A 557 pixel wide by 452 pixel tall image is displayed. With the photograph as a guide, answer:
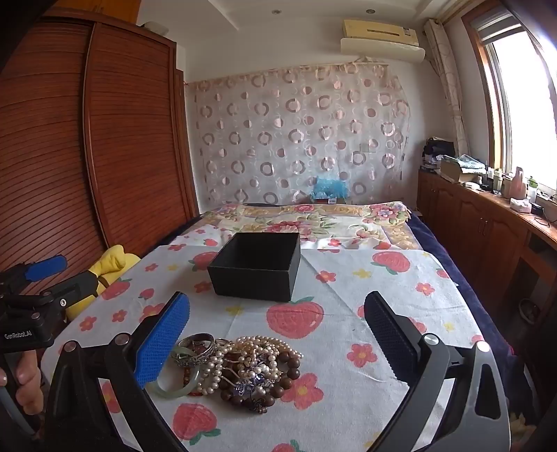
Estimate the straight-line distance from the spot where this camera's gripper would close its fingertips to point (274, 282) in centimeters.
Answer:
17.2

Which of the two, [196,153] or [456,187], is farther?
[196,153]

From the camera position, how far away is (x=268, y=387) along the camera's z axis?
17.6 centimetres

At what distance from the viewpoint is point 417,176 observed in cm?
185.2

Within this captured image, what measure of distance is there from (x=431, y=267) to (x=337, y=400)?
0.30m

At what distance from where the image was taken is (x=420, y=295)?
0.905 ft

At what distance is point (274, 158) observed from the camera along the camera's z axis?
2.10 m

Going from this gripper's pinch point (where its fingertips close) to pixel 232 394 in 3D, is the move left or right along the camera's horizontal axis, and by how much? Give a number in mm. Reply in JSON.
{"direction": "left", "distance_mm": 47}

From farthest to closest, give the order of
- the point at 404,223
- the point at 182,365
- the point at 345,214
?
the point at 345,214
the point at 404,223
the point at 182,365

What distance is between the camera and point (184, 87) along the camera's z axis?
1.87 meters

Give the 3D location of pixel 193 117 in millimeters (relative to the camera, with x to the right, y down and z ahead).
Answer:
(-956, -1325, 2028)

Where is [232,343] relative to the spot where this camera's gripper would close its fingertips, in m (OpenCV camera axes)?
(-0.054, 0.093, 0.098)

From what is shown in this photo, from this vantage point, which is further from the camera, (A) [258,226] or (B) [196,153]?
(B) [196,153]

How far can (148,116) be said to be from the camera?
0.94m

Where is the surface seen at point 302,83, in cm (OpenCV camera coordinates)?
(24.3, -149.1, 172.1)

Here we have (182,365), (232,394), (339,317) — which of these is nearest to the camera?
(232,394)

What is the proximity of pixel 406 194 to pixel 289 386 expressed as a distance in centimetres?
230.2

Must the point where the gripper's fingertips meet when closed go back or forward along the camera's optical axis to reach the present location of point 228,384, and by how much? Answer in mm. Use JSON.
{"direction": "forward", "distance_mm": 51}

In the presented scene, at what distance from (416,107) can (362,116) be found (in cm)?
63.9

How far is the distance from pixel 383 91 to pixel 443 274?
2.09m

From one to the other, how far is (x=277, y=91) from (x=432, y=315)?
221.1 centimetres

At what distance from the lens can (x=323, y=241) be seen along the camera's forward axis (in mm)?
1050

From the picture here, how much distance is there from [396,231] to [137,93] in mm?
1661

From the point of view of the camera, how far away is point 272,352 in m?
0.21

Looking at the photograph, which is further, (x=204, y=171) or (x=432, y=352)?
(x=204, y=171)

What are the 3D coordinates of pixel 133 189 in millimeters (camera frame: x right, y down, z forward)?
(-755, -235, 922)

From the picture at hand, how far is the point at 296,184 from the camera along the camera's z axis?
2174 millimetres
